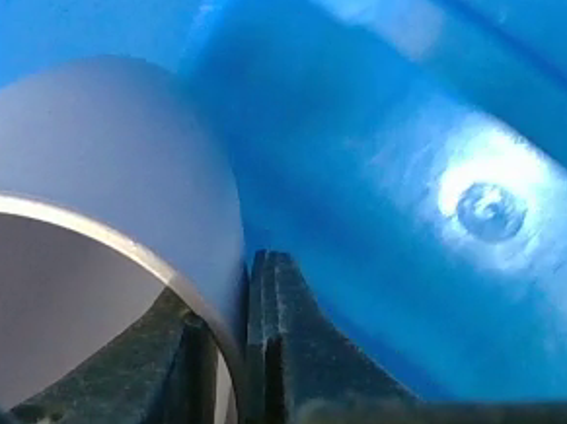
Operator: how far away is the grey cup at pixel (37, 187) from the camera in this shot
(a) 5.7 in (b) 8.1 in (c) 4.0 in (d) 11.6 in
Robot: c
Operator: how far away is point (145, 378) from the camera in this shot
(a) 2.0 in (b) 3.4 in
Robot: b
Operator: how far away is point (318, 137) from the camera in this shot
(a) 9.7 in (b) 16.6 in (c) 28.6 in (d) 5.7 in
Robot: a
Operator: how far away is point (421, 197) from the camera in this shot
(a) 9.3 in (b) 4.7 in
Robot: a
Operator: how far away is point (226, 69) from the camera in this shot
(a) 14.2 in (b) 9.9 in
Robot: b
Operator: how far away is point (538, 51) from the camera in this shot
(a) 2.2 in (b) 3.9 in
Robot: b
